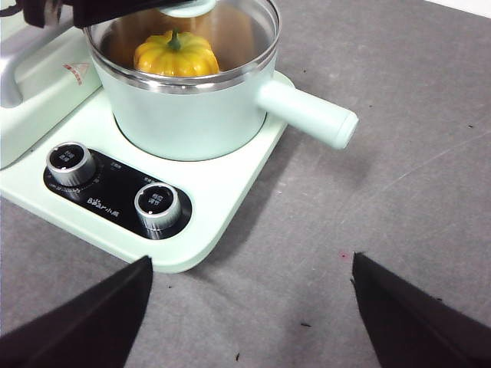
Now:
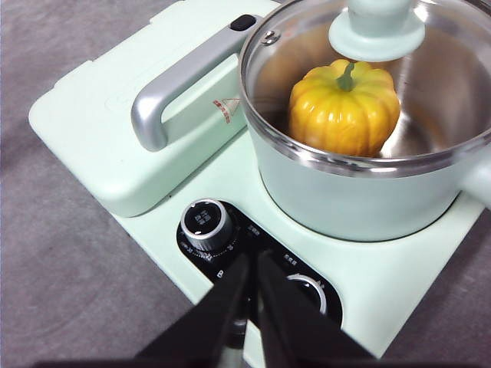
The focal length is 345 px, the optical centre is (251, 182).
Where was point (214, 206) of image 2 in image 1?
[76, 147]
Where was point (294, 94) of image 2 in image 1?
[137, 54]
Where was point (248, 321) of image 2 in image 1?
[120, 227]
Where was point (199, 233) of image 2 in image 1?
[64, 168]
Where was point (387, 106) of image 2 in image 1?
[208, 60]
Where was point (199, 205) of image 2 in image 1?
[62, 147]
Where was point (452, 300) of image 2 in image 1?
[272, 199]
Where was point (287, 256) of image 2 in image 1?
[146, 178]
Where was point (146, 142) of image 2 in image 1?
[1, 100]
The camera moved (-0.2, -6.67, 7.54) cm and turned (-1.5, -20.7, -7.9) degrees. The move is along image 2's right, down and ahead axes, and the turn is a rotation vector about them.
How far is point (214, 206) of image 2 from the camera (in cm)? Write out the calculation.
In image 1: (76, 147)
Lens distortion: small
With the camera's turn undone = (76, 147) rotated by (1.5, 20.7, 7.9) degrees = (219, 128)
Disparity in y = 128 - 206 = -78 px
Pixels from centre = 128 - 182 = -54 px
Depth = (focal length · move down - pixels from centre · move ahead) / disparity = (345 · (-6.67) - (-54) · 7.54) / (-78) = (-2301.15 - (-407.16)) / (-78) = -1893.99 / (-78) = 24.3 cm
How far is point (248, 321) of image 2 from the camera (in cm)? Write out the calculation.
In image 1: (120, 227)
Lens distortion: small
With the camera's turn undone = (120, 227) rotated by (1.5, 20.7, 7.9) degrees = (246, 206)
Disparity in y = 206 - 321 = -115 px
Pixels from centre = 206 - 182 = 24 px
Depth = (focal length · move down - pixels from centre · move ahead) / disparity = (345 · (-6.67) - 24 · 7.54) / (-115) = (-2301.15 - 180.96) / (-115) = -2482.11 / (-115) = 21.6 cm
